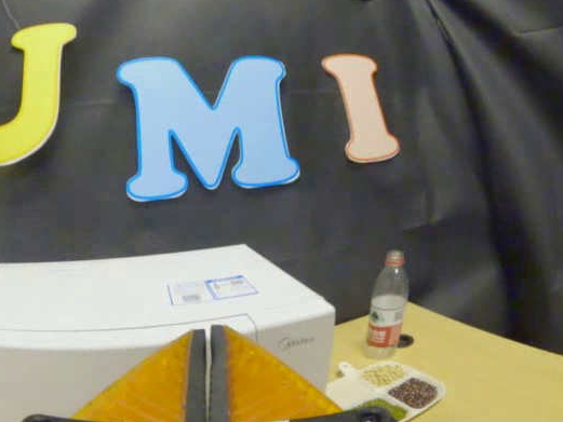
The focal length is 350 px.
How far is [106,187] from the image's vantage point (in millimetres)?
570

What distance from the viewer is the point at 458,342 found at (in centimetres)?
59.1

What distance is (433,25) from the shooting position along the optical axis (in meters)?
0.96

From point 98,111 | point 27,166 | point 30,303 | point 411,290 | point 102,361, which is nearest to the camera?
point 102,361

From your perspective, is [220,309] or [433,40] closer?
[220,309]

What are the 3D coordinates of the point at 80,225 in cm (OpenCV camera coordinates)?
(-36.0, 3.7, 55.0)

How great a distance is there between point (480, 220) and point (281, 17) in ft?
2.88

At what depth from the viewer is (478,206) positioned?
3.158 feet

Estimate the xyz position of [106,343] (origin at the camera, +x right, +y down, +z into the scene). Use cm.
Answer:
(-12.7, 12.3, 22.6)

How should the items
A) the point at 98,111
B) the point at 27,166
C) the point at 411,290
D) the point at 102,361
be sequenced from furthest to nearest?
the point at 411,290, the point at 98,111, the point at 27,166, the point at 102,361

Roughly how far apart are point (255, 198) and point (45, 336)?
1.708 feet

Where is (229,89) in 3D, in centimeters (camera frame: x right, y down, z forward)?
(-10.0, -28.7, 66.9)

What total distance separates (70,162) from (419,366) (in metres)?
0.77

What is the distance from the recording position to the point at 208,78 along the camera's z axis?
2.146 feet

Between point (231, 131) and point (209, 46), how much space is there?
0.23 m

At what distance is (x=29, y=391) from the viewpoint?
0.20m

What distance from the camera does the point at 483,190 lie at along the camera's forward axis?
0.98 meters

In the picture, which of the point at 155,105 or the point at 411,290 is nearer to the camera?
the point at 155,105

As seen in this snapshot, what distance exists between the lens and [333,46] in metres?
0.81

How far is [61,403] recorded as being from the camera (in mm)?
212

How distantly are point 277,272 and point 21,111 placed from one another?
552 millimetres

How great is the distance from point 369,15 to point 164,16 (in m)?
0.64

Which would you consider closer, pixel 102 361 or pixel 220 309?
pixel 102 361
